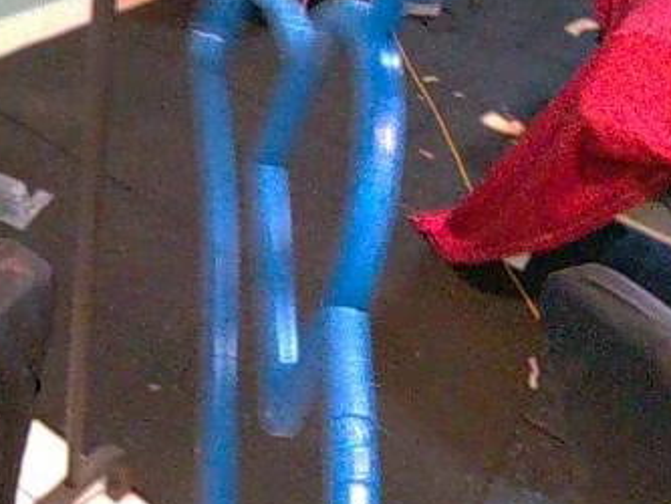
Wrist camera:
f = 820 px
Find the depth of the spot at [466, 446]. 44.9 in
Next: depth of the spot at [43, 214] minus depth of the spot at [661, 361]. 46.1 in
Can you tell if the spot at [591, 329] is closer to the camera than the spot at [625, 15]? Answer yes or no. yes
What's the depth to the spot at [25, 196]? 49.9 in
Camera-to-spot at [565, 128] range? 46.5 in
